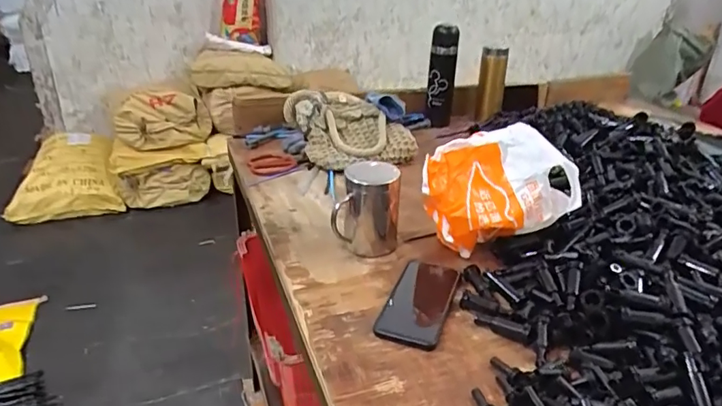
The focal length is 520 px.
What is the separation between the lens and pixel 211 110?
86.78 inches

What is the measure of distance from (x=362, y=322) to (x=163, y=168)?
6.045 feet

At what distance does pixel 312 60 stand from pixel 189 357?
1.602 meters

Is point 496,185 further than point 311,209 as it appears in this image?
No

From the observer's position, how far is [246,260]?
1139mm

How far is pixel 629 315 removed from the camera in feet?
1.841

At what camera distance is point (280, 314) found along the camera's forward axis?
113.6cm

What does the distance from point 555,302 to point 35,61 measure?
2.450 metres

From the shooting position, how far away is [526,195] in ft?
2.249

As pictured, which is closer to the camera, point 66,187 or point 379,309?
point 379,309

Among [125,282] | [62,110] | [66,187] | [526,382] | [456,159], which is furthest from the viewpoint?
[62,110]

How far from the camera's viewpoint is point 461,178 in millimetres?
688

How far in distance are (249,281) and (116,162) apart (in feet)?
4.244

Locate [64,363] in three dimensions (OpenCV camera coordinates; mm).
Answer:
(-881, 476, 1539)

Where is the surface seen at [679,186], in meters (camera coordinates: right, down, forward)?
(0.495, -0.026, 0.806)

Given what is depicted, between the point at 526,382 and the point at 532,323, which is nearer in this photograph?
the point at 526,382

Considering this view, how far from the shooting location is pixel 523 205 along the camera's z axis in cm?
68.3

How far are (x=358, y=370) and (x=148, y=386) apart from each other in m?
1.090

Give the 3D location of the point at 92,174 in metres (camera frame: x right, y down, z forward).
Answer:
(-1.129, -0.122, 2.178)

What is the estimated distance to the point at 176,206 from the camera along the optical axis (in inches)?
89.28

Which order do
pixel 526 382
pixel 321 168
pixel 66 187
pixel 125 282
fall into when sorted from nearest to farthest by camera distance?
pixel 526 382
pixel 321 168
pixel 125 282
pixel 66 187

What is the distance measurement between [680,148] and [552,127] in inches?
9.19

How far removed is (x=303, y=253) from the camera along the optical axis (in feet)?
2.445
